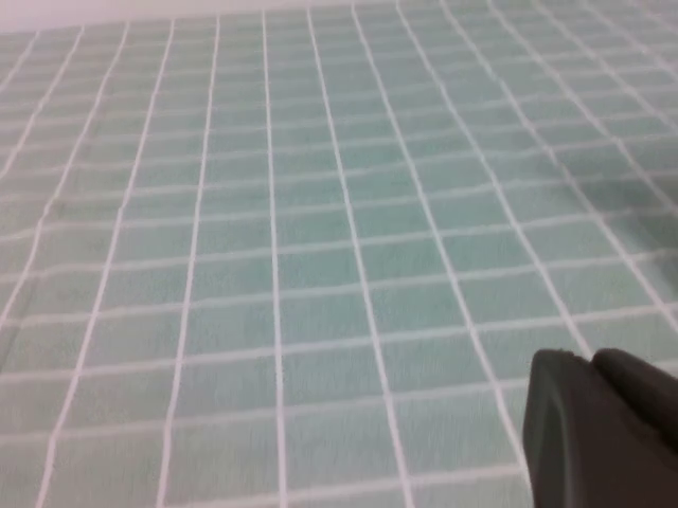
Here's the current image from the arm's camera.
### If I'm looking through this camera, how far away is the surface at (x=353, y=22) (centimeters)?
I'd say 68 centimeters.

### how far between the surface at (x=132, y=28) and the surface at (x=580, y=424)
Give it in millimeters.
733 millimeters or so.

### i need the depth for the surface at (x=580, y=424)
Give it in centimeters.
8 centimeters from the camera.

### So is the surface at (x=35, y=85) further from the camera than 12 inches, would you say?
Yes.

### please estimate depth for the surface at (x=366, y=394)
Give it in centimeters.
29 centimeters or so.

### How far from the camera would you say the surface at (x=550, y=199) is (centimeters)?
The camera is 40 centimeters from the surface at (x=550, y=199).

